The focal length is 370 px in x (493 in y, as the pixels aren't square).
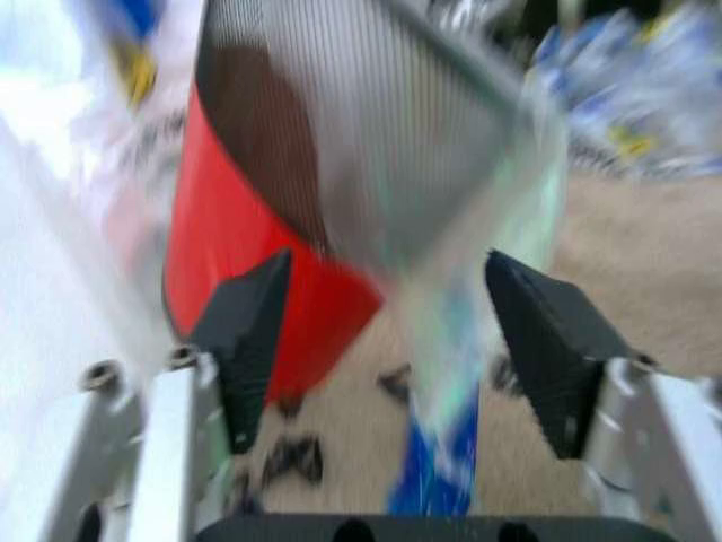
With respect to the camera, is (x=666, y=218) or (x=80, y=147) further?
(x=666, y=218)

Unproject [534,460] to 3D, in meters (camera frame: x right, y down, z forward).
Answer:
(0.182, 0.146, 0.385)

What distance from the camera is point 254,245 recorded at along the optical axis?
0.693ft

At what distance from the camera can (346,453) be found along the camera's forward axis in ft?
1.48

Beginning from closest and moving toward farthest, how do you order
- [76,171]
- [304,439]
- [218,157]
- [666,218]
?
[218,157], [76,171], [304,439], [666,218]

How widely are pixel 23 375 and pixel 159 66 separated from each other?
28.5cm

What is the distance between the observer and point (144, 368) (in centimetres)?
44.7

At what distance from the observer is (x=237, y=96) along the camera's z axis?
187mm

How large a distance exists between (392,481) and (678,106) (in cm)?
78.5

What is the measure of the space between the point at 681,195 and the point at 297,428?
0.73 metres

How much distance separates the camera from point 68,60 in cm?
29.0

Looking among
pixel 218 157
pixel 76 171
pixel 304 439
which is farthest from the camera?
pixel 304 439

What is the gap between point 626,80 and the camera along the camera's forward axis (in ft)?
2.60

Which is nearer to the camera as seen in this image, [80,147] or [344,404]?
[80,147]

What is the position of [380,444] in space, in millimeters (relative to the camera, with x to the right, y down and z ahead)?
(25, 157, 452)

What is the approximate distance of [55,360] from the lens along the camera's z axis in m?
0.38

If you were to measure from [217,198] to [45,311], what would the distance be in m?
0.29

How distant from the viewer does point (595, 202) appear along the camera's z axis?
0.70 meters

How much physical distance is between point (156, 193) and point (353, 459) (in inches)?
12.13

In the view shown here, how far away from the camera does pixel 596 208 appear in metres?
0.69

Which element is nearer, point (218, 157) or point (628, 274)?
point (218, 157)

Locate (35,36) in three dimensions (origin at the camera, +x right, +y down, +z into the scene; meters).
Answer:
(-0.248, -0.136, 0.276)

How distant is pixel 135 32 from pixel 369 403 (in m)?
0.42
